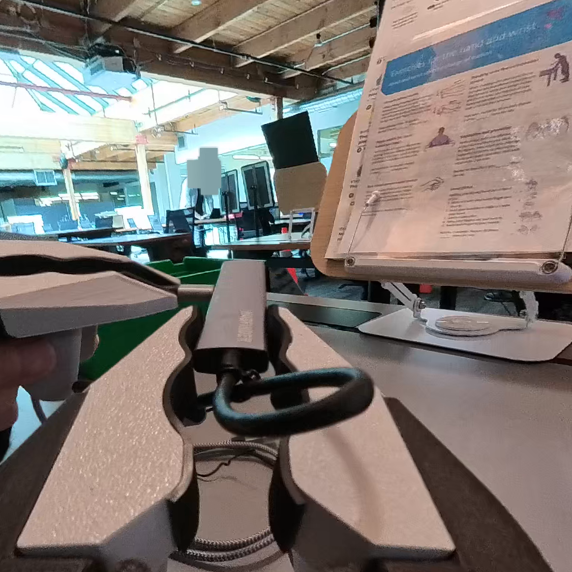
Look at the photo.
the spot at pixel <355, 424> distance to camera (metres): 0.085
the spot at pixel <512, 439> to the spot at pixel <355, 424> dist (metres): 0.277
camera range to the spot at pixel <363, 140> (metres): 0.577
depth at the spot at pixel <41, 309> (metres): 0.138
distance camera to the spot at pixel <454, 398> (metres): 0.370
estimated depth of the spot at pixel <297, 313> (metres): 0.704
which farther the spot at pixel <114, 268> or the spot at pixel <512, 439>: spot at pixel <512, 439>
